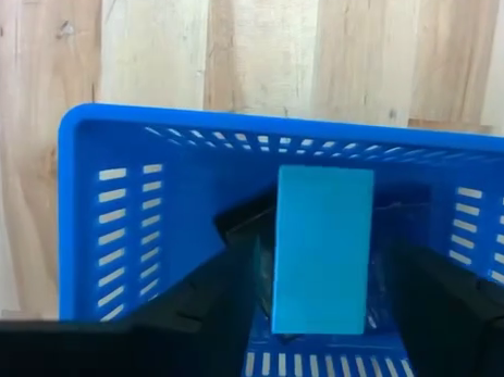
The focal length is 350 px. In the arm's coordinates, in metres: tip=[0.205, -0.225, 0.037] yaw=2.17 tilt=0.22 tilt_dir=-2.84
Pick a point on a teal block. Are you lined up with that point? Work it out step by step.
Teal block: at (324, 193)
Spot straight below the gripper: (316, 232)
Gap right in the image: about 0.003 m
Gap up in the image: about 0.014 m
Image right, in the arm's axes = (cos(yaw), sin(yaw)) = (cos(2.17), sin(2.17)) = (-0.564, 0.826)
Image up, in the arm's axes = (-sin(yaw), cos(yaw)) = (-0.826, -0.564)
Move = gap right * image right + gap up * image up = 0.003 * (-0.564, 0.826) + 0.014 * (-0.826, -0.564) = (-0.013, -0.005) m
Target = tip + move = (0.205, -0.225) + (-0.013, -0.005) = (0.192, -0.230) m
Distance to move = sqrt((-0.013)^2 + (-0.005)^2) = 0.014 m
Lined up (within 0.02 m)? 0.014 < 0.02, so yes
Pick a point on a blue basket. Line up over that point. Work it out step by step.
Blue basket: at (479, 193)
Spot straight below the gripper: (316, 232)
Gap right in the image: about 0.068 m
Gap up in the image: about 0.011 m
Image right, in the arm's axes = (cos(yaw), sin(yaw)) = (cos(2.17), sin(2.17)) = (-0.564, 0.826)
Image up, in the arm's axes = (-sin(yaw), cos(yaw)) = (-0.826, -0.564)
Move = gap right * image right + gap up * image up = 0.068 * (-0.564, 0.826) + 0.011 * (-0.826, -0.564) = (-0.047, 0.050) m
Target = tip + move = (0.205, -0.225) + (-0.047, 0.050) = (0.158, -0.175) m
Distance to move = sqrt((-0.047)^2 + 0.050^2) = 0.069 m
Lined up before the move (within 0.02 m)? 0.069 >= 0.02, so no
